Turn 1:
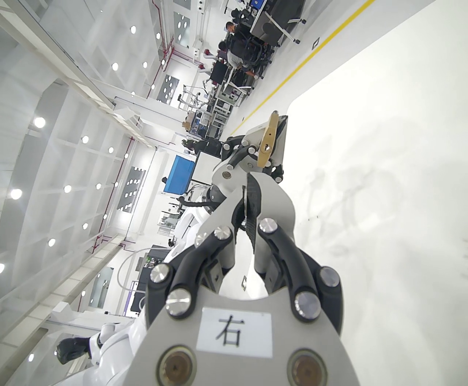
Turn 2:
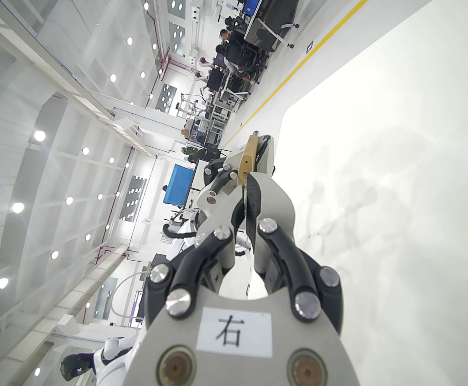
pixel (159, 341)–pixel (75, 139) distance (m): 5.08
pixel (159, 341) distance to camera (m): 0.05
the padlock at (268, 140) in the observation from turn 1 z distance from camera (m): 0.18
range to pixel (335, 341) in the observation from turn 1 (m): 0.05
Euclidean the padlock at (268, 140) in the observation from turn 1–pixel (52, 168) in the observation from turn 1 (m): 4.88
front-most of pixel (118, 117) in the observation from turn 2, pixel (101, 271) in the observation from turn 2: pixel (118, 117) in the observation from turn 2
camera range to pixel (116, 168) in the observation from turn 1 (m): 5.65
